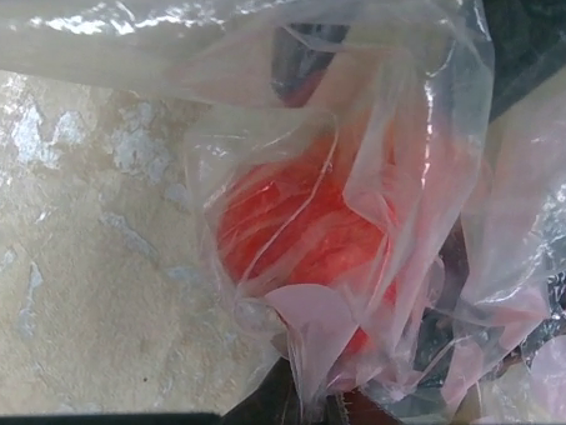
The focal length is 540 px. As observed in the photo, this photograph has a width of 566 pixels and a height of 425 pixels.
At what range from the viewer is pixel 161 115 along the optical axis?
175mm

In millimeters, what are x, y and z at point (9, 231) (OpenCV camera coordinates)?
(-83, 6, 170)

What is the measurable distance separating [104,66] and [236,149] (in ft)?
0.159

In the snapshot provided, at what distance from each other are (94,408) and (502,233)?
0.139 meters

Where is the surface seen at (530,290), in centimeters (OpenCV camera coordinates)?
(6.1, 1.9, 13.0)

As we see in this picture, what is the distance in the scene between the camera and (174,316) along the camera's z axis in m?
0.180

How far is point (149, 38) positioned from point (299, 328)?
0.336 feet

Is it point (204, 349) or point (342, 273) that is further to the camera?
point (204, 349)

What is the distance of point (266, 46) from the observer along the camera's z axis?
161mm

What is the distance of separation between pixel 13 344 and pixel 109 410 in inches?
1.44

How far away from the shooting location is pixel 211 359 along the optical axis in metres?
0.183

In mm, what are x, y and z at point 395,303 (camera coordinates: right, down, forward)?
(25, 20, 117)

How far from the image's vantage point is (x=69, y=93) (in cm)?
17.0

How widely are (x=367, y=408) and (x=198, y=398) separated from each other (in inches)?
4.12

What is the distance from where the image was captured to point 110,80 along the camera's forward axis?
0.171m

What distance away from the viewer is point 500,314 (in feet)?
0.426

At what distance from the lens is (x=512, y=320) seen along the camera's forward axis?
13.3 cm

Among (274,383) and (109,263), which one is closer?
(274,383)

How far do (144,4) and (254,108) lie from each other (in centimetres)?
4.5

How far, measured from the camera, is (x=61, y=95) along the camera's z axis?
170 millimetres

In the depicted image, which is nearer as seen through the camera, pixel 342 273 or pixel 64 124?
pixel 342 273
